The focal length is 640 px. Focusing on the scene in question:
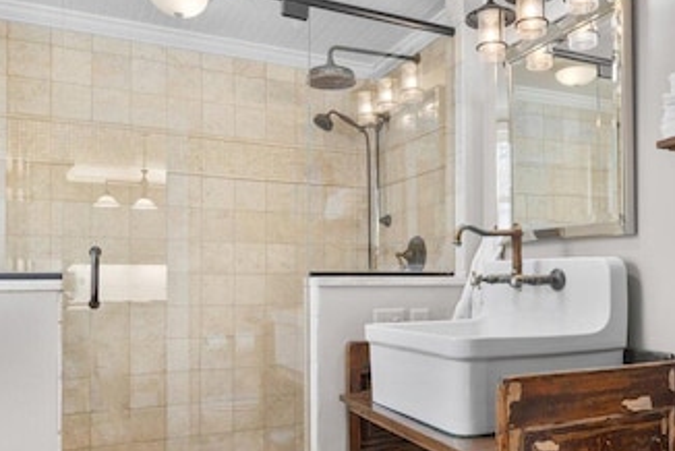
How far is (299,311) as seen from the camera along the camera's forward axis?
235cm

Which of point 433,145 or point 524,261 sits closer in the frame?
point 524,261

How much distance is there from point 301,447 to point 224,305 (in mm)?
625

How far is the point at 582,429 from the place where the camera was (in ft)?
4.44

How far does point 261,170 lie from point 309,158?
24 cm

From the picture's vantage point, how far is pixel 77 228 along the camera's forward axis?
2.33 metres

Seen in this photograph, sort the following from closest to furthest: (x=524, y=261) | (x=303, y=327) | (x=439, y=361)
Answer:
(x=439, y=361)
(x=524, y=261)
(x=303, y=327)

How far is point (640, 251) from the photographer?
1724 mm

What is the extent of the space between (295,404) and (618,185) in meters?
1.33

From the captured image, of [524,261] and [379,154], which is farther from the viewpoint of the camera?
[379,154]

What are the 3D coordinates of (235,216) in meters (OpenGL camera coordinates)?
(-0.39, 0.03, -2.63)

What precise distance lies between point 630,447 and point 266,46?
6.55 ft

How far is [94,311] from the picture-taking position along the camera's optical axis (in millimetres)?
2305

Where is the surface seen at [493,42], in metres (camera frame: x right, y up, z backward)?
(0.51, 0.58, -2.07)

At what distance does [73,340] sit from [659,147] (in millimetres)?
1855

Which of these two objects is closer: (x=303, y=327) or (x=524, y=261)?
(x=524, y=261)

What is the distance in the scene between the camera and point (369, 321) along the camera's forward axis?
2276 millimetres

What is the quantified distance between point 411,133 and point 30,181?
53.0 inches

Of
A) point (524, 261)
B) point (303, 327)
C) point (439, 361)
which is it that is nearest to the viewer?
point (439, 361)

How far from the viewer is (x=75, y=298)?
2230mm

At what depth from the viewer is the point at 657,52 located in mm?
1707

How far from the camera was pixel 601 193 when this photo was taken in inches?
72.3

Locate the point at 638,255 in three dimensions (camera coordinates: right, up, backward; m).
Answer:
(0.86, -0.08, -1.73)
